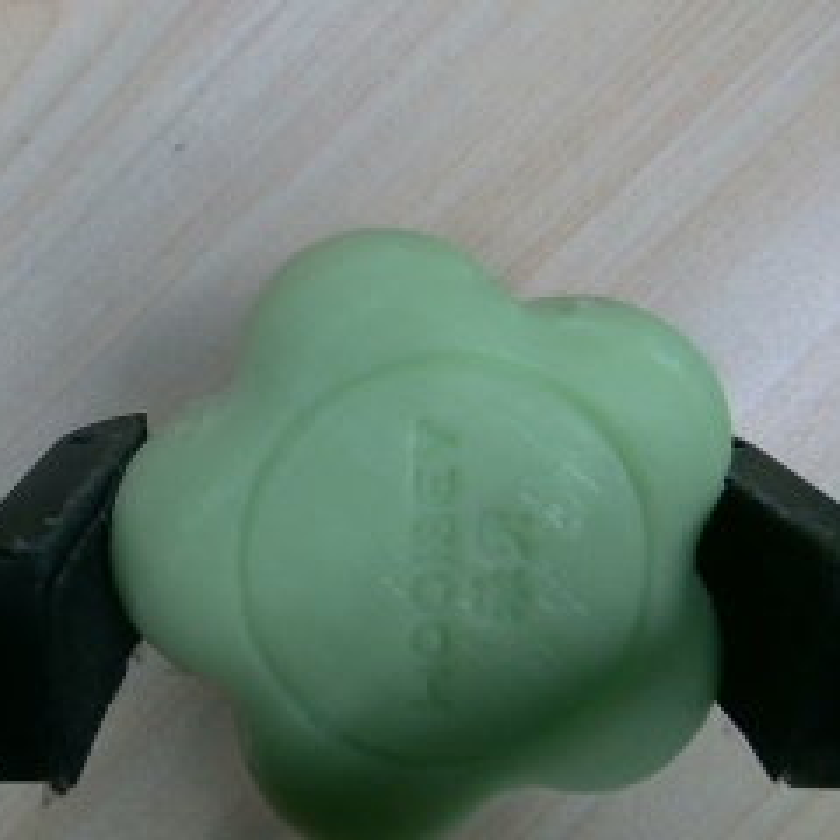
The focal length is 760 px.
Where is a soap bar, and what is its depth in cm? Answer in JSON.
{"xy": [407, 523], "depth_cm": 7.0}
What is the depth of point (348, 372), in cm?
7.0
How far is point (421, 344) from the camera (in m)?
0.069
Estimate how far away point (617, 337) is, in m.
0.075
